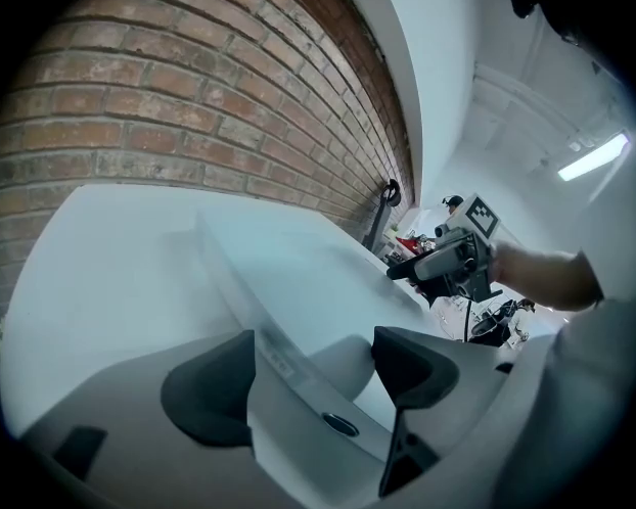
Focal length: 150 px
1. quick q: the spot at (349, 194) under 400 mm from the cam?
No.
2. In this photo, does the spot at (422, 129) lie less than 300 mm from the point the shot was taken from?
No.
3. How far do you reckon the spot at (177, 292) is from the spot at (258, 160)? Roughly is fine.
387 mm.
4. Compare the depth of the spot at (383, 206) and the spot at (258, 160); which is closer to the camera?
The spot at (258, 160).
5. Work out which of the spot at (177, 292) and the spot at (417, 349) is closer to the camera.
The spot at (417, 349).
